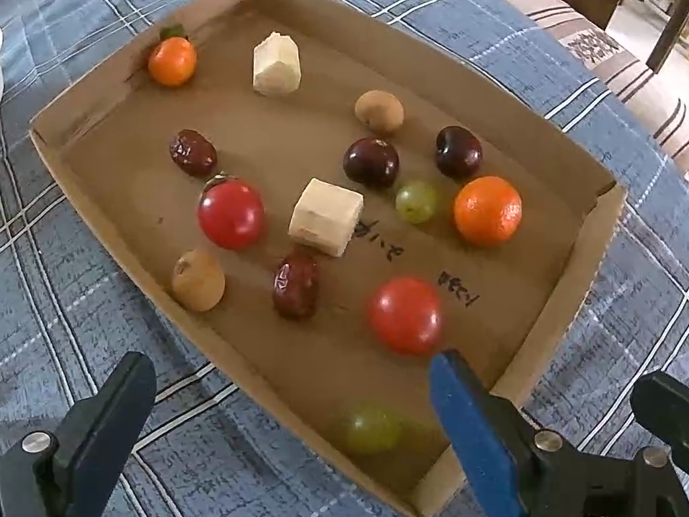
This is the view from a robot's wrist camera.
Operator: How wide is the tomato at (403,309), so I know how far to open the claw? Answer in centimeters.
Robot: roughly 3.3 cm
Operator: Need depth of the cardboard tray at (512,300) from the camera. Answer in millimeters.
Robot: roughly 193 mm
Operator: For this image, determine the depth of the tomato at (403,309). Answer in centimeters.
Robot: roughly 16.9 cm
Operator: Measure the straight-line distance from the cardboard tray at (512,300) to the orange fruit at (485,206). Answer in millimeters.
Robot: roughly 53 mm
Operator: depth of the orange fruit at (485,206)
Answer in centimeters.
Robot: roughly 18.4 cm
